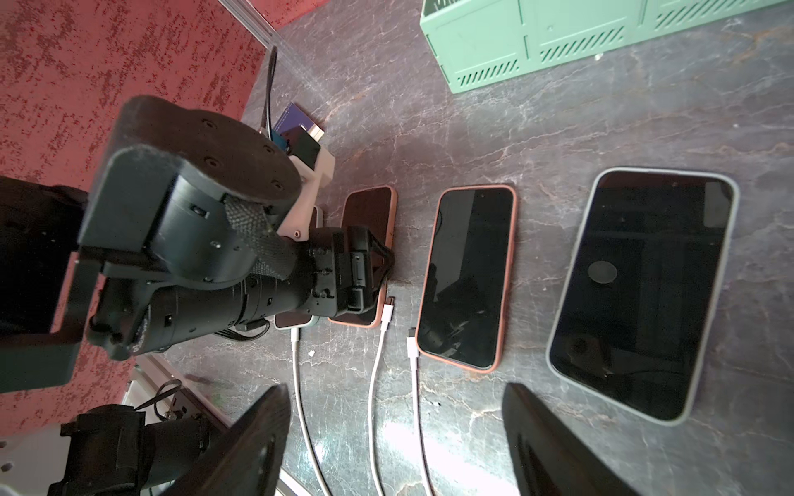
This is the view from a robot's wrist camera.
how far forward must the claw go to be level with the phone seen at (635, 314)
I'd say 8 cm.
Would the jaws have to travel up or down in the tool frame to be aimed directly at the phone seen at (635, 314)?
In the gripper frame, the vertical direction toward the phone seen at (635, 314) is down.
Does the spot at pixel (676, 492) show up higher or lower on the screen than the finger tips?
In the frame, the spot at pixel (676, 492) appears lower than the finger tips.
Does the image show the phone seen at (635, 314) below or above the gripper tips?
In the image, the phone seen at (635, 314) is above the gripper tips.
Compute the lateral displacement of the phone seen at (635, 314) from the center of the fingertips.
16 cm to the right to line up with the phone seen at (635, 314).
